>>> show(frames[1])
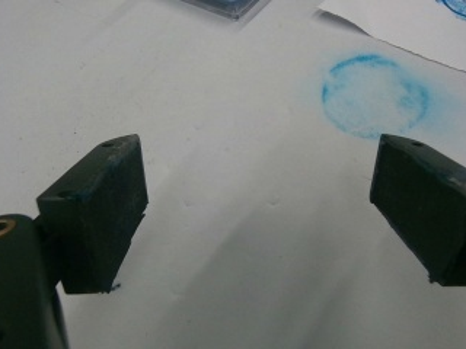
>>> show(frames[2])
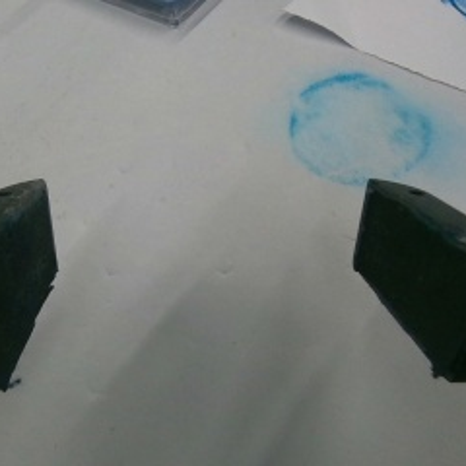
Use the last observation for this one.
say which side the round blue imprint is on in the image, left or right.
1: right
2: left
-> 1
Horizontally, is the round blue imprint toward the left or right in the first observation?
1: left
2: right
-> 2
